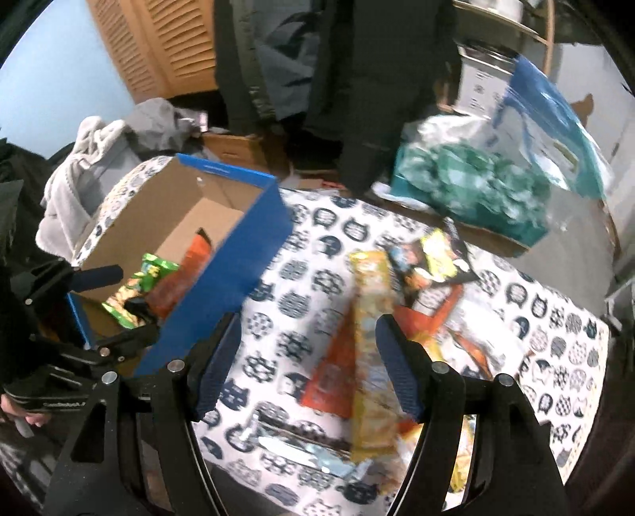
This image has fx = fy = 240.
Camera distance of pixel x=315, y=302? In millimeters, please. 294 mm
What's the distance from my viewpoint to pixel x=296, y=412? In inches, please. 9.4 in
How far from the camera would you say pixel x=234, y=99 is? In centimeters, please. 52.5 cm
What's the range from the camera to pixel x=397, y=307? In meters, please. 0.272 m
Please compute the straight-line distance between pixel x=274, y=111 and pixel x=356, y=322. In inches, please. 20.0 in
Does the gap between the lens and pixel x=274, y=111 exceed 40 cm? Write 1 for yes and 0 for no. 1
